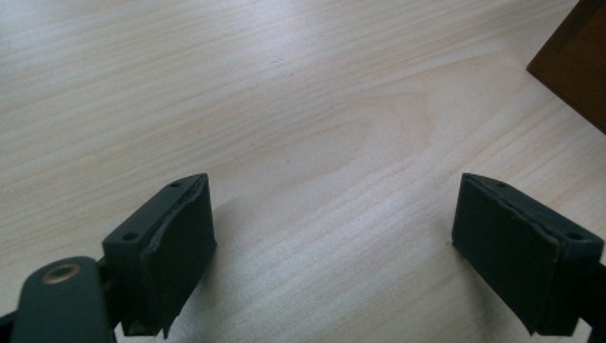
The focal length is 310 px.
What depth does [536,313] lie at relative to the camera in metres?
0.062

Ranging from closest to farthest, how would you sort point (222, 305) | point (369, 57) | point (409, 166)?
point (222, 305) < point (409, 166) < point (369, 57)

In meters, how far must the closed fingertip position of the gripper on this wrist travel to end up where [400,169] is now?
0.029

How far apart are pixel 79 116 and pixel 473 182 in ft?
0.490

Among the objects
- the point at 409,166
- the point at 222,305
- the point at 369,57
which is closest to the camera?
the point at 222,305

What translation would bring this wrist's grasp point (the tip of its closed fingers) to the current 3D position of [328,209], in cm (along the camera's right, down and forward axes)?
(-0.1, 0.6, -0.4)

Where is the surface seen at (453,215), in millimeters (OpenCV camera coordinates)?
(53, 15, 109)

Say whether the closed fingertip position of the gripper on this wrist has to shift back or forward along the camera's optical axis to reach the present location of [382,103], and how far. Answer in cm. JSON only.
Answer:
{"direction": "forward", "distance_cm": 1.9}

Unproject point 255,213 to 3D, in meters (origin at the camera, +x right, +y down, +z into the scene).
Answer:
(-0.017, 0.015, 0.109)

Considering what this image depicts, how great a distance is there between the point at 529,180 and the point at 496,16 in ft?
0.319

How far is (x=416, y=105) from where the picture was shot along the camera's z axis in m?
0.132

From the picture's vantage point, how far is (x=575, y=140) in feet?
0.403

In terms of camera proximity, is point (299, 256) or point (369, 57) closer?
point (299, 256)

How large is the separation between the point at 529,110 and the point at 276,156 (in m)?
0.108

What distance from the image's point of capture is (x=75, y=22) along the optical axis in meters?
0.158

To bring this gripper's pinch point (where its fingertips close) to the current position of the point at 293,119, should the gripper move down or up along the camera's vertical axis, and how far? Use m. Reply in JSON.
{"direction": "up", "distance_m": 0.029}

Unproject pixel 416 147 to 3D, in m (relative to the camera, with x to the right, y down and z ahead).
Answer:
(0.045, -0.009, 0.122)

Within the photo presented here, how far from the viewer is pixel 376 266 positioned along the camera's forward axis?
0.100 meters

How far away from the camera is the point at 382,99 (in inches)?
5.26

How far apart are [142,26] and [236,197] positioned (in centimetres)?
11.1

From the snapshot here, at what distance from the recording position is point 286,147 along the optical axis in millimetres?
122

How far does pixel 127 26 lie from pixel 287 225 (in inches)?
5.29

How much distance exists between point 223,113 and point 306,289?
0.255ft

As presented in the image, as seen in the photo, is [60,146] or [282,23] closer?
[60,146]

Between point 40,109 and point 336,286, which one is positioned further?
point 40,109

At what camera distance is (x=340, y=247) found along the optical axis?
10.3 cm

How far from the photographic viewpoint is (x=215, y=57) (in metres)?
0.146
